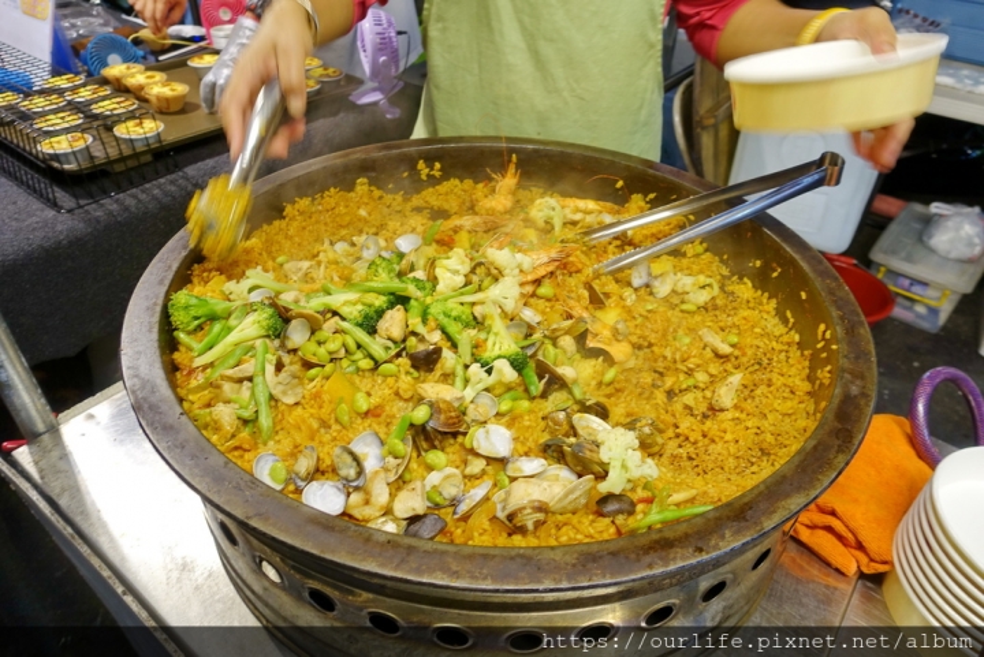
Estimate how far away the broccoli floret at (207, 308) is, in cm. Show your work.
Endpoints: (167, 303), (227, 318)
Actual size ≈ 5.6 cm
Size in pixels = sqrt((227 - 167)^2 + (318 - 303)^2) = 62 px
Focal length ≈ 790 px
Depth = focal length * actual size / size in pixels = 790 * 5.6 / 62 = 71.4 cm
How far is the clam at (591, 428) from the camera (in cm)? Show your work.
Endpoints: (571, 417), (610, 428)
Actual size ≈ 3.5 cm
Size in pixels = sqrt((610 - 571)^2 + (428 - 417)^2) = 41 px
Depth = focal length * actual size / size in pixels = 790 * 3.5 / 41 = 67.4 cm
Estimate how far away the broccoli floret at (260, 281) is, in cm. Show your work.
Endpoints: (230, 299), (296, 285)
Actual size ≈ 6.7 cm
Size in pixels = sqrt((296 - 230)^2 + (299 - 285)^2) = 67 px
Depth = focal length * actual size / size in pixels = 790 * 6.7 / 67 = 79.0 cm
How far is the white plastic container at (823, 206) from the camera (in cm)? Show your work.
Endpoints: (728, 181), (877, 181)
Actual size ≈ 29.2 cm
Size in pixels = 877 - 728 = 149 px
Depth = focal length * actual size / size in pixels = 790 * 29.2 / 149 = 154.8 cm
